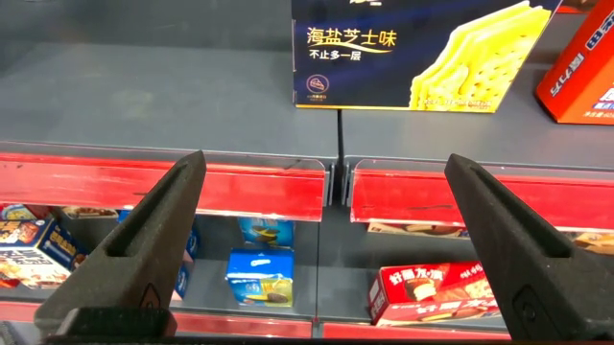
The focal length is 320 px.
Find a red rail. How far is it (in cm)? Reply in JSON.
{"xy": [240, 187], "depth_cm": 22.1}
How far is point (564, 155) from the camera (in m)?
0.223
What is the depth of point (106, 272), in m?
0.070
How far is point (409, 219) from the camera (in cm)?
22.8
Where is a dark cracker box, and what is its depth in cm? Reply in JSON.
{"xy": [421, 53], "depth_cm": 21.5}
